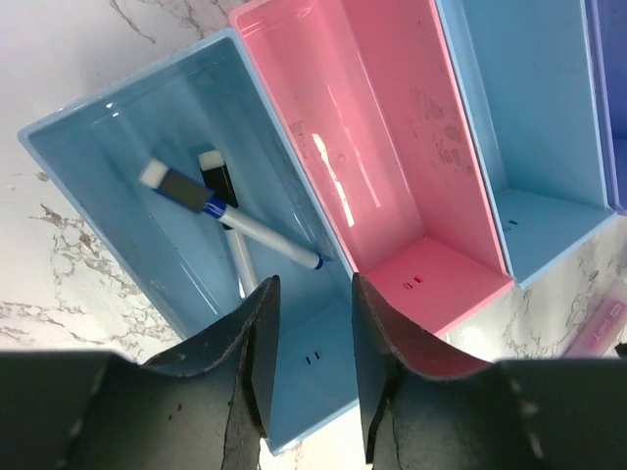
* **forward end effector travel left to the blue bin at pixel [203, 98]:** 9.2 cm.
* **side shift to align with the blue bin at pixel [203, 98]:** Left by 5.5 cm.
